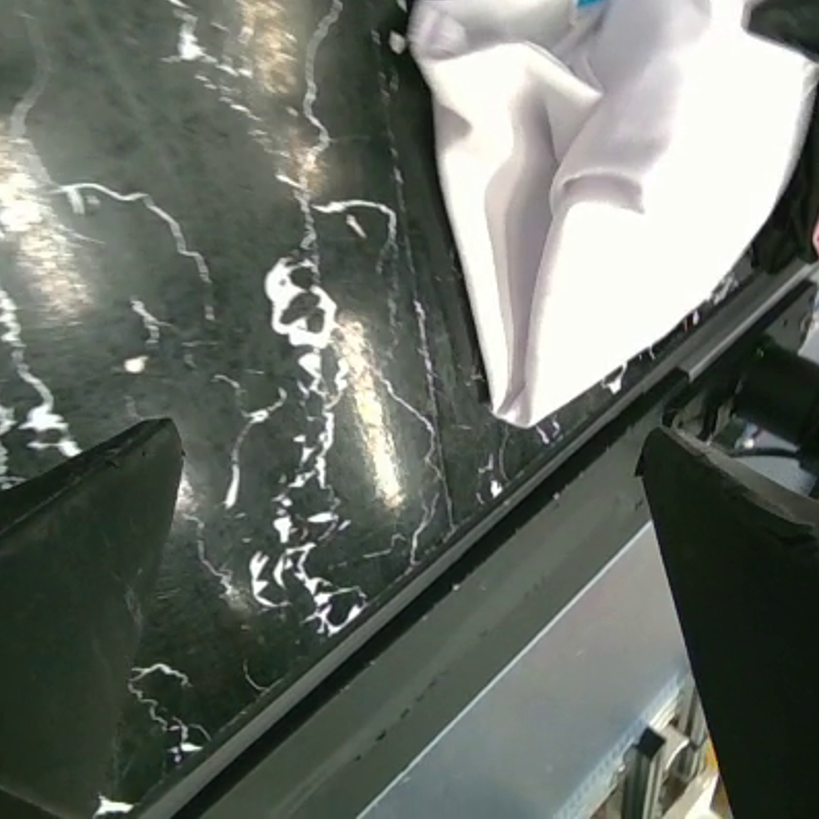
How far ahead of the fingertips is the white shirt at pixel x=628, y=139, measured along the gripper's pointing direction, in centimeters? 15.3
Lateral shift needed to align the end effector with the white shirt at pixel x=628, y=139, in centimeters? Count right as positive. 7.3
